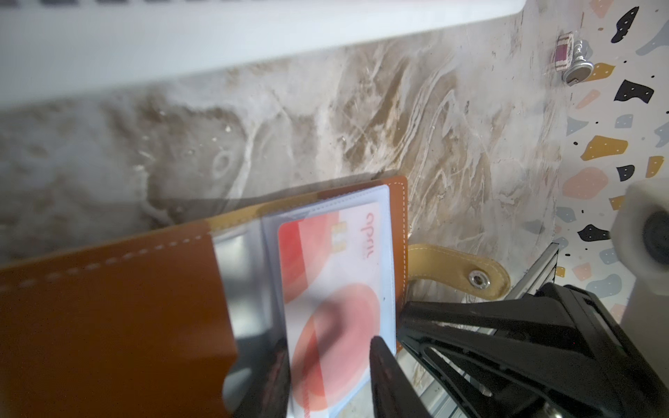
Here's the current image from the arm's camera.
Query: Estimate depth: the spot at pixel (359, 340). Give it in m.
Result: 0.114 m
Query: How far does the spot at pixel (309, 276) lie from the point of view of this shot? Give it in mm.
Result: 90 mm
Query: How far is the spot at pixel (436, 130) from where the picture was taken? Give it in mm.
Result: 151 mm
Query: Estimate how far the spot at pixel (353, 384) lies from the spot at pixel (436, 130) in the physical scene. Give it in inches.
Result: 5.7 in
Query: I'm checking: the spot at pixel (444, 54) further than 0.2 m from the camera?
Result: No
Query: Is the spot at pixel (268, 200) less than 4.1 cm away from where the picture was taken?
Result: No
